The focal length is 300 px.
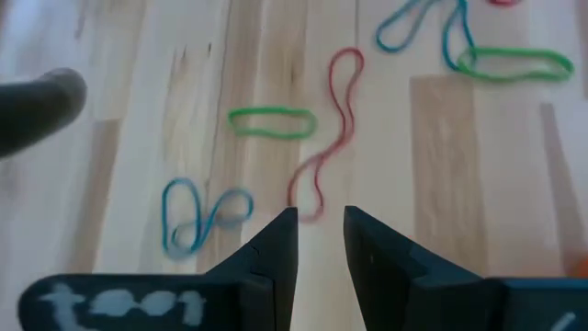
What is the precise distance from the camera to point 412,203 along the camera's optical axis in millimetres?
217

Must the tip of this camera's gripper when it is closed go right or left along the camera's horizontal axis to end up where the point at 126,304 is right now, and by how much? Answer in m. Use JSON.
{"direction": "left", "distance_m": 0.031}

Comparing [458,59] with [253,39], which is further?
[253,39]

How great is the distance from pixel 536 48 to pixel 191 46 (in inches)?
11.61

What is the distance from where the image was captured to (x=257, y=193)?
0.791 feet

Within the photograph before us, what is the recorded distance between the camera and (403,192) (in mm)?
220

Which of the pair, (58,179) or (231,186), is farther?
(58,179)

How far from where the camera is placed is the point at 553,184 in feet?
0.661

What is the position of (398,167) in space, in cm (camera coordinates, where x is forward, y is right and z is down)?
(22.5, 7.7, 0.0)

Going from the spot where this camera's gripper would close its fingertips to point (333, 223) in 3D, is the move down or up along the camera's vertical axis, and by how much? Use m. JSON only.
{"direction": "down", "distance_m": 0.023}

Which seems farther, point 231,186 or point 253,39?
point 253,39

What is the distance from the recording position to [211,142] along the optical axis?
10.25 inches

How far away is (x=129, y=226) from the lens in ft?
0.843

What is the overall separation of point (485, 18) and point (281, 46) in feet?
0.558

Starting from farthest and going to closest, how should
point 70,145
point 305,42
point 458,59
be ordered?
1. point 70,145
2. point 305,42
3. point 458,59

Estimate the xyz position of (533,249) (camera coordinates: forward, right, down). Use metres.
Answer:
(0.195, 0.157, 0.054)

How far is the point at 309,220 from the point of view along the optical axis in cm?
22.8

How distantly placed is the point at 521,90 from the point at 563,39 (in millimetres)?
52

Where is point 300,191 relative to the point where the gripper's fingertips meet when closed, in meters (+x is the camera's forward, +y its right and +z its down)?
(0.125, -0.006, -0.001)

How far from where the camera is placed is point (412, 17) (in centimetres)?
25.1

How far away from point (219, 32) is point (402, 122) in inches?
7.61

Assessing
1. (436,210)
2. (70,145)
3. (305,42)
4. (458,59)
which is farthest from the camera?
(70,145)

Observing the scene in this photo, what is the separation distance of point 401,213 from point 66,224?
29.2 cm

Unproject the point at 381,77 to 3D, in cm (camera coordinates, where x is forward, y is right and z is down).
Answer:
(24.4, 7.1, -7.5)

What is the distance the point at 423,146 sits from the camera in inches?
8.84

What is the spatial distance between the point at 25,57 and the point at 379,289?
1.449 ft

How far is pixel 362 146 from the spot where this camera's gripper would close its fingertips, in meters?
0.136
